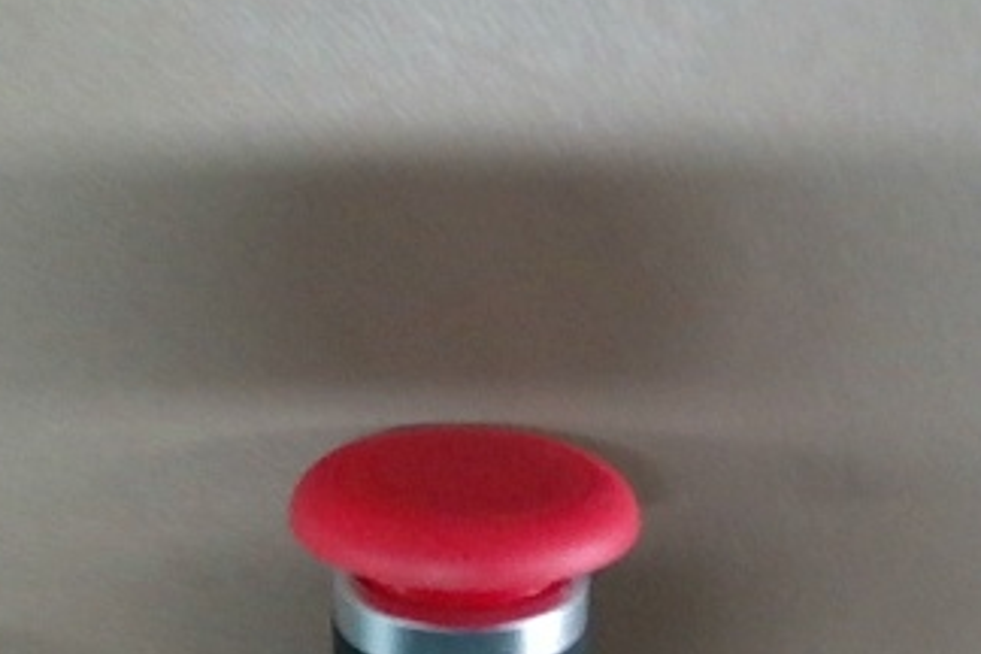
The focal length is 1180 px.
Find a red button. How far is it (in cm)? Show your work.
Location: (464, 525)
Opposite edges: (295, 526), (637, 526)
Size in pixels = 637 − 295 = 342 px
Actual size ≈ 3.7 cm
Depth = focal length × actual size / size in pixels = 1180 × 3.7 / 342 = 12.8 cm
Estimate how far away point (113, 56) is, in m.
0.138
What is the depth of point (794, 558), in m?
0.156
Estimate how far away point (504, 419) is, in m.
0.151
